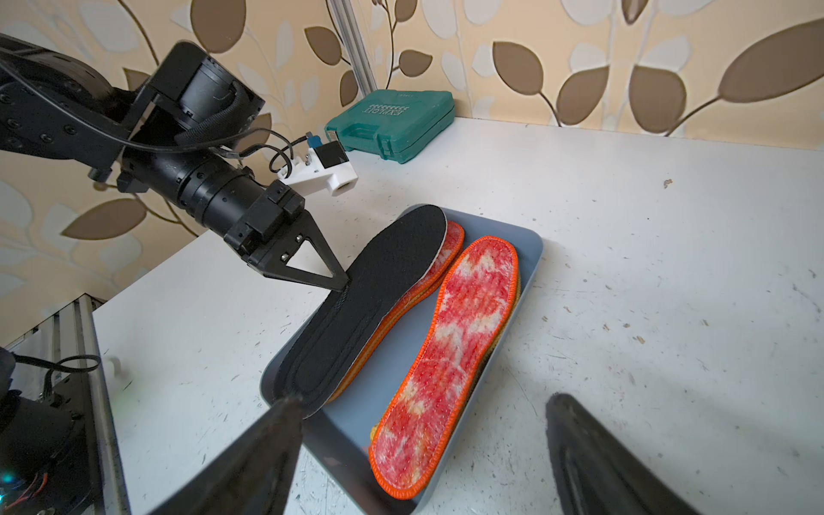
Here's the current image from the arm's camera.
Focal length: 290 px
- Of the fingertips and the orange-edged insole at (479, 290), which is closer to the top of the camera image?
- the orange-edged insole at (479, 290)
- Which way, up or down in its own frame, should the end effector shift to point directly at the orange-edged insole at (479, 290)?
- down
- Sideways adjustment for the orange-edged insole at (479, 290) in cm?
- 5.9 cm right
